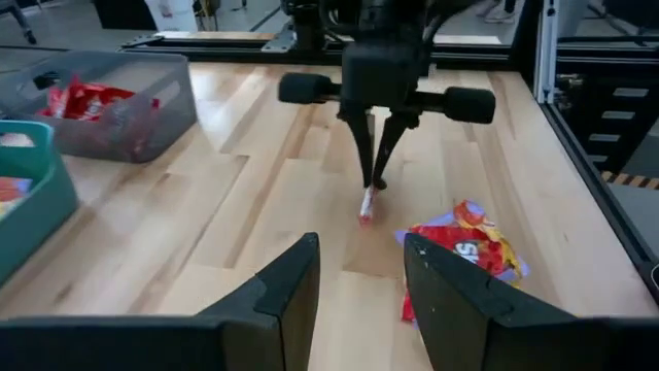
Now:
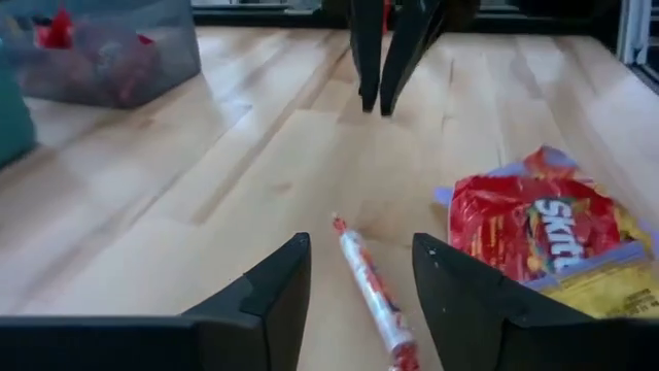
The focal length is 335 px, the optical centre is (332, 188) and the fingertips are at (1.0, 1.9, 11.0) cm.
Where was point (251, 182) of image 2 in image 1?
[262, 231]
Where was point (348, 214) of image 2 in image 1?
[337, 254]
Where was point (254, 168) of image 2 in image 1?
[262, 218]
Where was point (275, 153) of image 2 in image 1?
[276, 202]
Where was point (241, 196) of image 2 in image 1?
[257, 243]
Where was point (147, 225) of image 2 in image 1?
[192, 272]
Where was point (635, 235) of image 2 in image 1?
[514, 262]
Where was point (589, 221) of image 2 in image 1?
[487, 256]
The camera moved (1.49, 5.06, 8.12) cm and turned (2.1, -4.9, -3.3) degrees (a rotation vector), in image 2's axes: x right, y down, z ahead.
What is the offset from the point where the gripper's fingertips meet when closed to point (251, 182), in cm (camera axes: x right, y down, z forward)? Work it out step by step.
Match in image 1: (262, 231)
Lens distortion: small
With the camera's turn undone = (262, 231) rotated by (-2.1, 4.9, 3.3) degrees = (288, 240)
Parallax in y = 240 - 182 = 58 px
Pixels from centre = 240 - 188 = 52 px
Depth = (focal length × move down - pixels from centre × move ahead) / parallax = (335 × 5.06 - 52 × 8.12) / 58 = (1695.1 - 422.24) / 58 = 1272.86 / 58 = 21.9 cm
Right of the camera = (x - centre x) × depth / focal length = (251 - 332) × 21.9 / 335 = -5.3 cm
Down from the camera = (y - centre y) × depth / focal length = (182 - 188) × 21.9 / 335 = -0.4 cm
Offset = (right, down, depth) - fingertips = (-5.3, -0.4, 21.9) - (1.0, 1.9, 11.0) = (-6.3, -2.3, 10.9) cm
Between the fingers? no
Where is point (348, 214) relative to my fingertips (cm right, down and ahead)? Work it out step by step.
Match in image 1: (337, 254)
Lens distortion: small
With the camera's turn undone = (337, 254) rotated by (-2.1, 4.9, 3.3) degrees = (362, 268)
Parallax in y = 268 - 214 = 54 px
Pixels from centre = 268 - 188 = 80 px
Depth = (focal length × move down - pixels from centre × move ahead) / parallax = (335 × 5.06 - 80 × 8.12) / 54 = (1695.1 - 649.6) / 54 = 1045.5 / 54 = 19.4 cm
Right of the camera = (x - centre x) × depth / focal length = (348 - 332) × 19.4 / 335 = 0.9 cm
Down from the camera = (y - centre y) × depth / focal length = (214 - 188) × 19.4 / 335 = 1.5 cm
Offset = (right, down, depth) - fingertips = (0.9, 1.5, 19.4) - (1.0, 1.9, 11.0) = (-0.1, -0.4, 8.4) cm
Between the fingers? no
